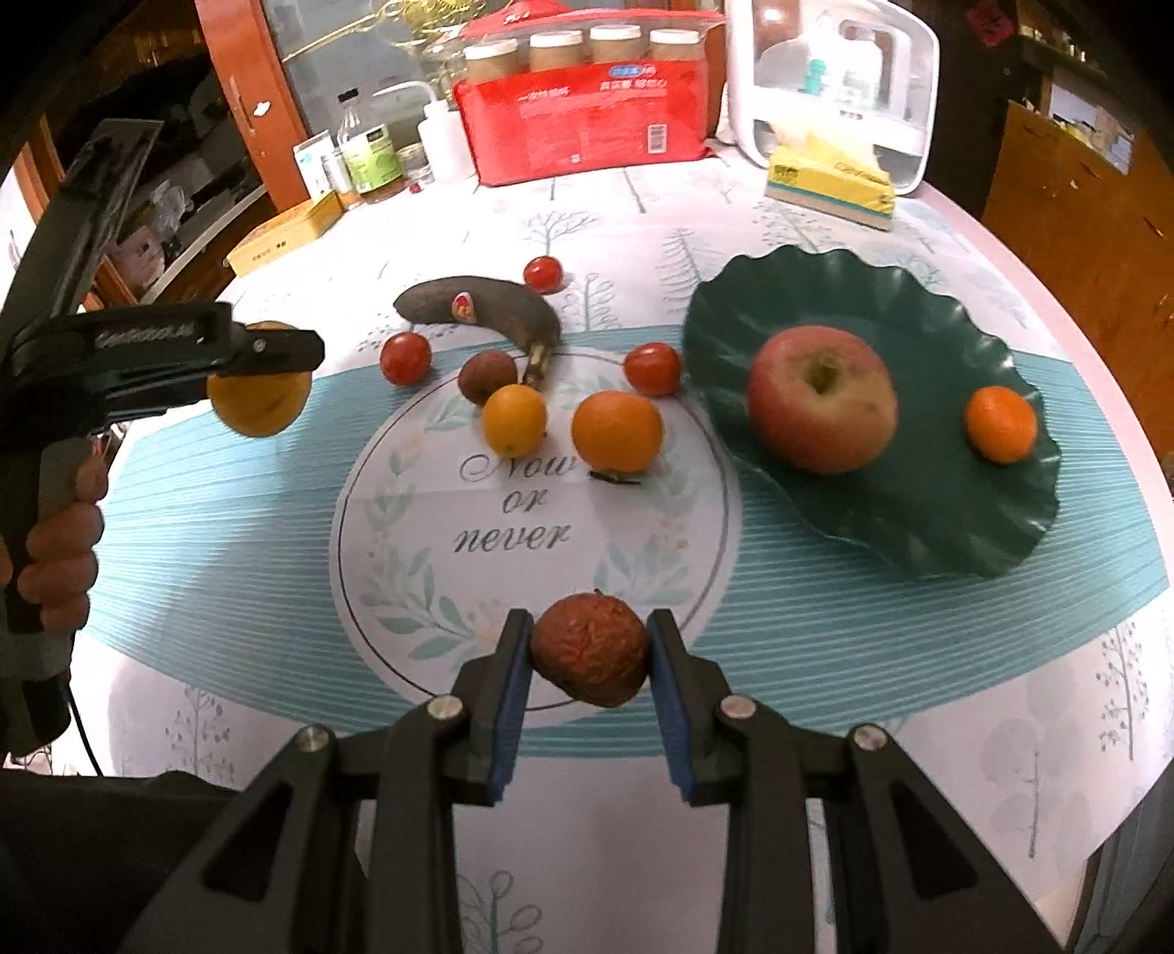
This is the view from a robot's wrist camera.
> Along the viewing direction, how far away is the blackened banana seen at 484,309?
25.3 cm
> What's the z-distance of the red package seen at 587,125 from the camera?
37.0 cm
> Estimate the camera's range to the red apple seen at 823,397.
14.9 cm
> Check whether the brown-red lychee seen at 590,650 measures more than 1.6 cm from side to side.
yes
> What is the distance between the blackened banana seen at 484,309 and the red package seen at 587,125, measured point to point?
33.3 cm
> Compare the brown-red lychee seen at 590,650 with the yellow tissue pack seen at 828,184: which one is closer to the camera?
the brown-red lychee
